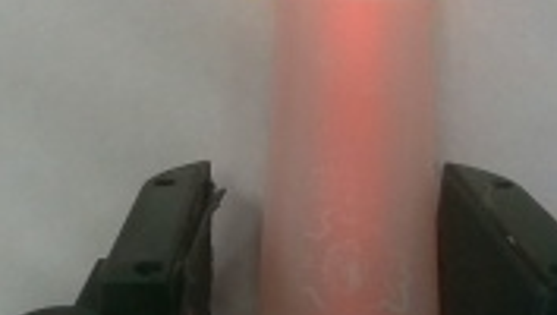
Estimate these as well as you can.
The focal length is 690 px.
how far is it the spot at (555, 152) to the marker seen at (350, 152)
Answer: 41 millimeters.
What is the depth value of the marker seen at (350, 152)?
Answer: 102 millimeters.
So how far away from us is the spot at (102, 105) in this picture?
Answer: 121 millimeters.
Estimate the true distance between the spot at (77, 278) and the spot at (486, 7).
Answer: 89 millimeters.
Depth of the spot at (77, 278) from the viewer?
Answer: 108 millimeters.
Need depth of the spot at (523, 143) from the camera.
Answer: 121 millimeters.
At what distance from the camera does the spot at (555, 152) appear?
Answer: 120 millimeters.
